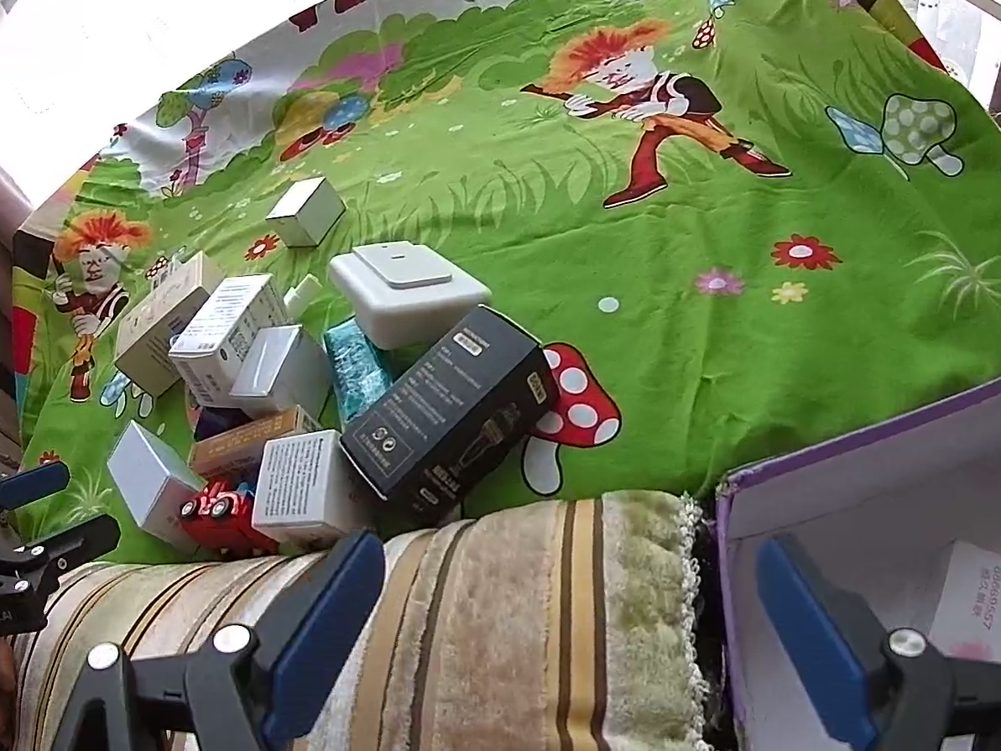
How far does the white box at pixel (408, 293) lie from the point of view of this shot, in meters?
About 0.225 m from the camera.
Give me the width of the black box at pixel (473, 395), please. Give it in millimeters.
It's about 53 mm across.
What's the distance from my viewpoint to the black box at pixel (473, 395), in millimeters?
Close to 188 mm.
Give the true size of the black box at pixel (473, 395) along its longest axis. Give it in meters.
Best guess, 0.082 m.
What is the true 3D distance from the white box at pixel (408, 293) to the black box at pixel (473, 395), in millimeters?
About 70 mm, straight-line.
